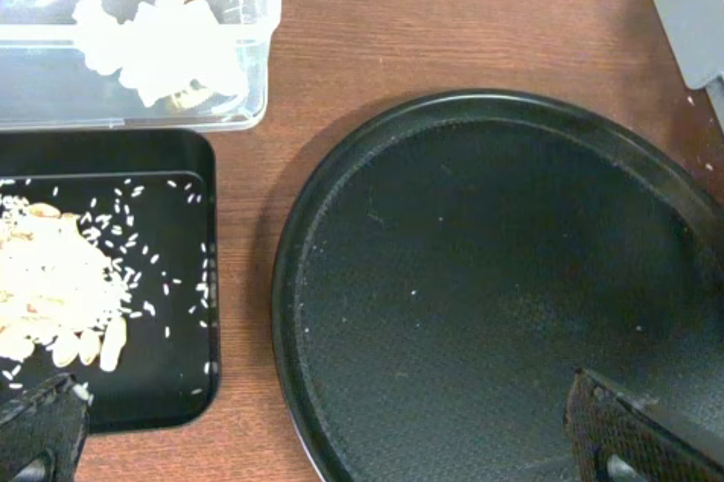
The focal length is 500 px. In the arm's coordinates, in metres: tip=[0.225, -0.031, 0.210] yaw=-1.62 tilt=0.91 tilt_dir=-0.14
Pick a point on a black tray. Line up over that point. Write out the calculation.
Black tray: pixel (157, 391)
Where the gripper would land: (282, 441)
Gap right in the picture: about -0.076 m
Gap up in the picture: about 0.026 m
Picture right, in the arm's axes = (cos(yaw), sin(yaw)) = (cos(-1.62), sin(-1.62)) = (-0.049, -0.999)
Picture up, in the arm's axes = (-sin(yaw), cos(yaw)) = (0.999, -0.049)
Move = gap right * picture right + gap up * picture up = -0.076 * (-0.049, -0.999) + 0.026 * (0.999, -0.049) = (0.030, 0.075) m
New position = tip + move = (0.225, -0.031) + (0.030, 0.075) = (0.255, 0.044) m
Length of the move = sqrt(0.030^2 + 0.075^2) = 0.081 m
Lined up before moving (within 0.02 m)? 0.081 >= 0.02, so no
